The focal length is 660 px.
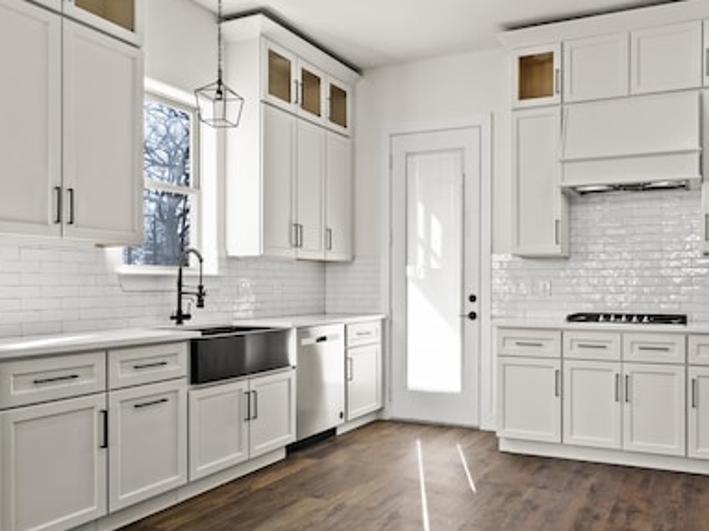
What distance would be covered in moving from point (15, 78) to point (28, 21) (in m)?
0.27

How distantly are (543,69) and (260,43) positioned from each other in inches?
77.7

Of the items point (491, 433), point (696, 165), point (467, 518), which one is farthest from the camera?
point (491, 433)

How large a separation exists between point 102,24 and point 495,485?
10.5ft

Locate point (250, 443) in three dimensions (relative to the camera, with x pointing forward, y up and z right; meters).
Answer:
(4.08, -1.08, -0.61)

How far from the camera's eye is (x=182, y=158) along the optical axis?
4.61 metres

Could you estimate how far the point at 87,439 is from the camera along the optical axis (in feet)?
10.2

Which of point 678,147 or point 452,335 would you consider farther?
point 452,335

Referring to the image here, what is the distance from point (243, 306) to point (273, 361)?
0.80 meters

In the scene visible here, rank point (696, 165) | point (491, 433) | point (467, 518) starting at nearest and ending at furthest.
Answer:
point (467, 518) → point (696, 165) → point (491, 433)

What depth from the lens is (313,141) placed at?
206 inches

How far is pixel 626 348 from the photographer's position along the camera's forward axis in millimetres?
3980

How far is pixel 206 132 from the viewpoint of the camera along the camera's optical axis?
475 cm

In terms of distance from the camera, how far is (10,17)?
314cm

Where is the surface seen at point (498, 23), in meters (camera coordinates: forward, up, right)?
(4.74, 1.74, 1.05)

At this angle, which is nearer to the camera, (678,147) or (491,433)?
(678,147)

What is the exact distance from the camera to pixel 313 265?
5803mm

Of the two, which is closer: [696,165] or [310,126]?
[696,165]

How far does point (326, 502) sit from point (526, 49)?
3319 millimetres

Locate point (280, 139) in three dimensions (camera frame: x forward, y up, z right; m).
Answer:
(4.88, 0.89, -0.51)

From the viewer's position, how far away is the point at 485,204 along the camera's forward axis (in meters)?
5.18

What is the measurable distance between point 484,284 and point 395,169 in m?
1.27

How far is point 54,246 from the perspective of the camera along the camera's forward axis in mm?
3696
